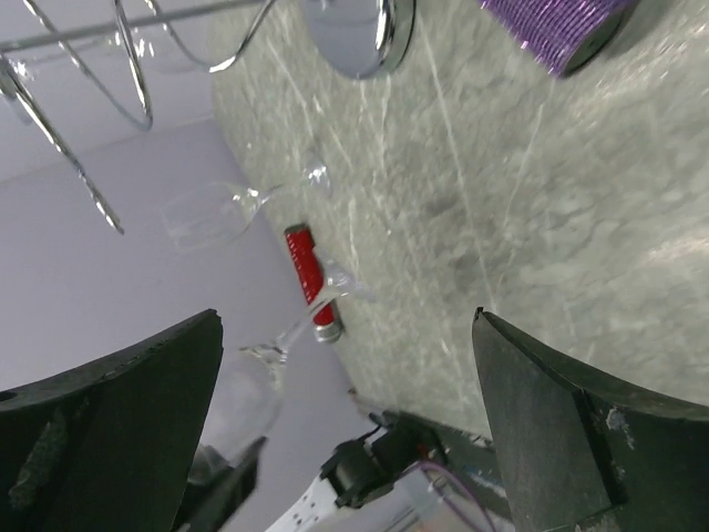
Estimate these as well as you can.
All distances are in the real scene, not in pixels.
Distance between the spot at column 271, row 18 and the spot at column 161, row 427 please
Roughly is fine. Answer: The estimated distance from the spot at column 161, row 427 to the spot at column 271, row 18 is 497 millimetres.
What's the distance to the spot at column 161, row 427 from the camera position? Roughly is fine. Answer: The camera is separated from the spot at column 161, row 427 by 103 millimetres.
The spot at column 379, row 430 and the spot at column 425, row 116: distance? Roughly is fine. Answer: A string stretched from the spot at column 379, row 430 to the spot at column 425, row 116 would measure 583 millimetres.
Depth order question: does the spot at column 379, row 430 come after the spot at column 425, row 116 going away from the camera? Answer: yes
Need the closer of the spot at column 271, row 18 and the spot at column 635, row 295 to the camera. Answer: For the spot at column 271, row 18 versus the spot at column 635, row 295, closer to the camera is the spot at column 635, row 295.
What is the distance between the camera and the spot at column 462, row 151? Roughly is fine. Answer: The camera is separated from the spot at column 462, row 151 by 312 millimetres.
what is distance of the spot at column 594, row 124 to the camera
Roughly is fine. Answer: The spot at column 594, row 124 lies at roughly 218 millimetres from the camera.
If you measured straight from the spot at column 462, row 151 to the spot at column 594, row 124 with a ruler, what would you get? Roughly is fine. Answer: The distance of the spot at column 462, row 151 from the spot at column 594, row 124 is about 105 millimetres.
